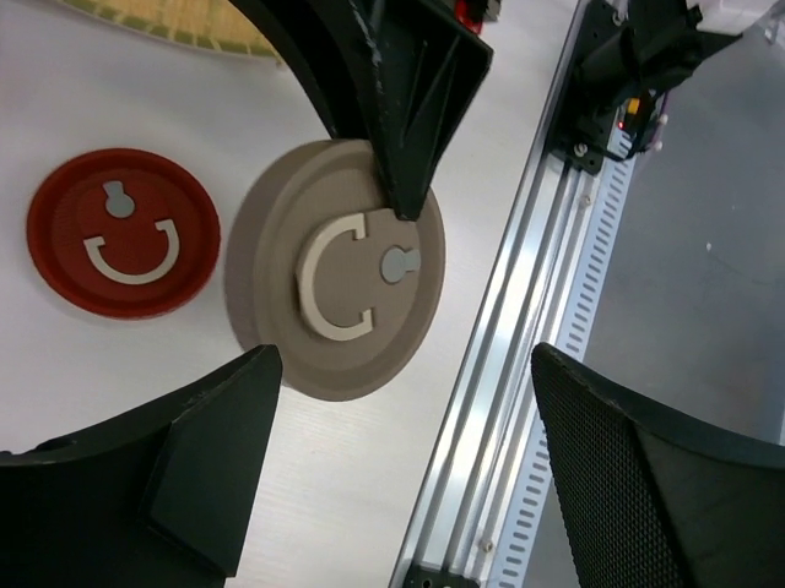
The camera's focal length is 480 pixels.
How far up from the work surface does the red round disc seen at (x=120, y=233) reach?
0.7 inches
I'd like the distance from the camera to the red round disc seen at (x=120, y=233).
12.5 inches
